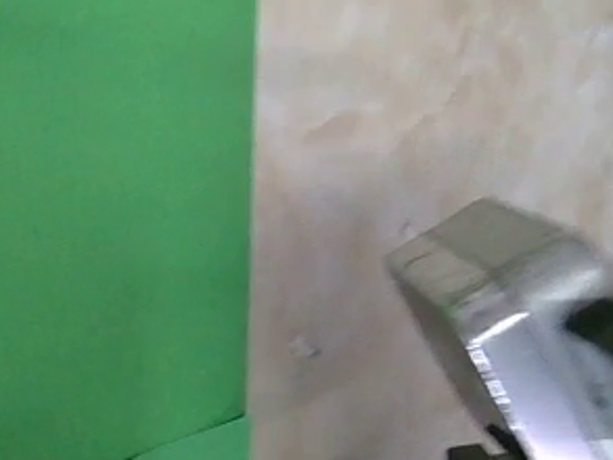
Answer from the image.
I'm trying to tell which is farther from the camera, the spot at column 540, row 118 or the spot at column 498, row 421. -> the spot at column 540, row 118
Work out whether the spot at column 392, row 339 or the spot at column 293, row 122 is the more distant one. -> the spot at column 392, row 339
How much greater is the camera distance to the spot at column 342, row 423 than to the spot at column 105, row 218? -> approx. 7.0 cm
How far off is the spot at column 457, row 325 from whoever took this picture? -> approx. 12.9 cm
